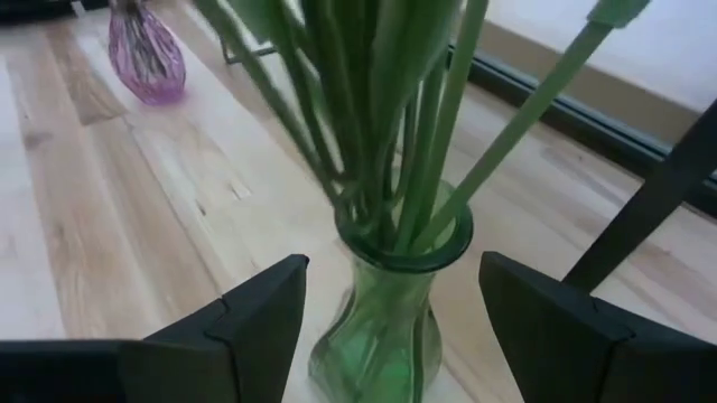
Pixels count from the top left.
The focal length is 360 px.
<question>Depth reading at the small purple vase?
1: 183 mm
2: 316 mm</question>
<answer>2: 316 mm</answer>
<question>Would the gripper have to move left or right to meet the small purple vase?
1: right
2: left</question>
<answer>2: left</answer>
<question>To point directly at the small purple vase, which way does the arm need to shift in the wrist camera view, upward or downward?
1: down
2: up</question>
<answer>2: up</answer>
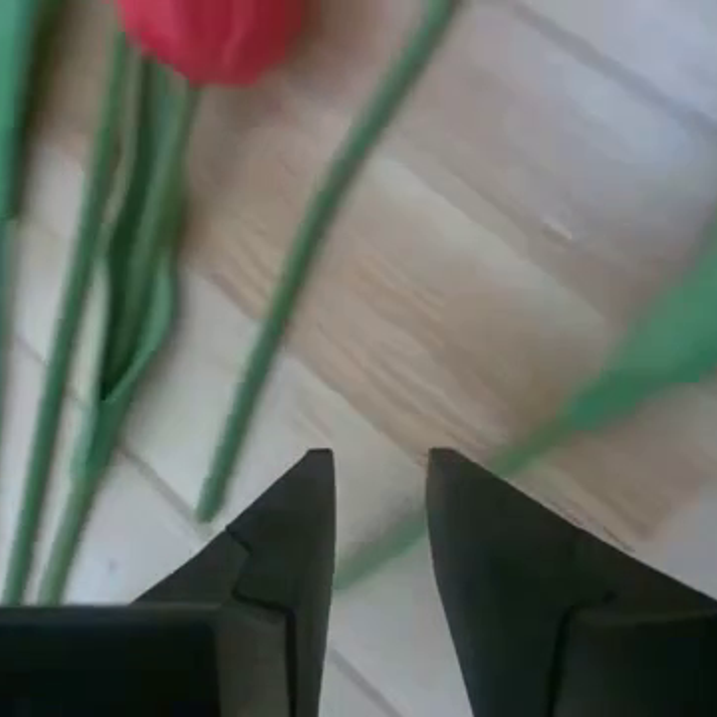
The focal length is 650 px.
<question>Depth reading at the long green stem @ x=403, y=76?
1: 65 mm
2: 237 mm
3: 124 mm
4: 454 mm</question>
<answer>3: 124 mm</answer>
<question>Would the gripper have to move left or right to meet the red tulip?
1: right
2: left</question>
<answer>2: left</answer>
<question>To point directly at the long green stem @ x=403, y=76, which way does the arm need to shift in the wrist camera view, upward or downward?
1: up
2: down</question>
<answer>1: up</answer>
